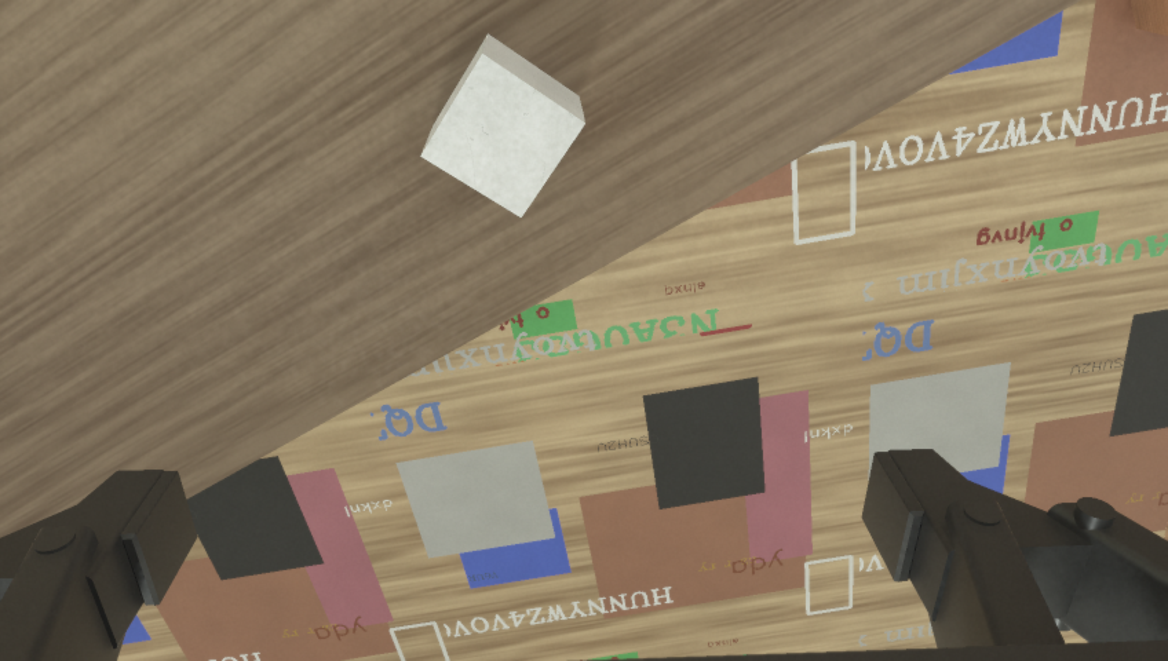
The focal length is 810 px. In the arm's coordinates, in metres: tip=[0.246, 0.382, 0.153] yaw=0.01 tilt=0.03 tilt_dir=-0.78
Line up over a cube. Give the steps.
Cube: at (504, 127)
Going straight down, the gripper lands at: (530, 181)
Error right in the image ≈ -0.006 m
Error up in the image ≈ 0.025 m
Image right, in the arm's axes = (cos(yaw), sin(yaw)) = (cos(0.01), sin(0.01)) = (1.000, 0.010)
Image up, in the arm's axes = (-sin(yaw), cos(yaw)) = (-0.010, 1.000)
Move = error right × image right + error up × image up = -0.006 × (1.000, 0.010) + 0.025 × (-0.010, 1.000) = (-0.006, 0.025) m
Goal = tip + move = (0.246, 0.382) + (-0.006, 0.025) = (0.240, 0.407) m
Length of the move = √((-0.006)² + 0.025²) = 0.026 m
Lined up before moving (within 0.02 m)? 0.026 ≥ 0.02, so no
